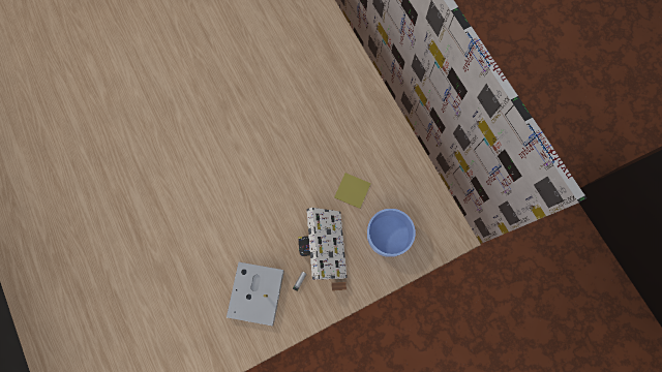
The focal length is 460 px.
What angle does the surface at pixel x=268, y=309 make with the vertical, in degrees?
89
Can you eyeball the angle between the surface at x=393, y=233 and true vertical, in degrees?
90
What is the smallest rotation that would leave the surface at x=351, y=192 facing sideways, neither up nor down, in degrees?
90
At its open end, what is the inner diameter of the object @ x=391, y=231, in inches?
4.3
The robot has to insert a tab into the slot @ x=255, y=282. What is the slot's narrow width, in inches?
0.8
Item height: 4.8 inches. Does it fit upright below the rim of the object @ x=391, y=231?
No
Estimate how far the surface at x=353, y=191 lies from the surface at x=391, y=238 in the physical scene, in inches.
6.2
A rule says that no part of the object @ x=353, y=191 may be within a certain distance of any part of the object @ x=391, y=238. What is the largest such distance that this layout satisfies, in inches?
1.8
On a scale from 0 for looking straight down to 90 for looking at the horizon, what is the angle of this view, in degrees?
14
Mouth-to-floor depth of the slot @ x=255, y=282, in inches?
0.4
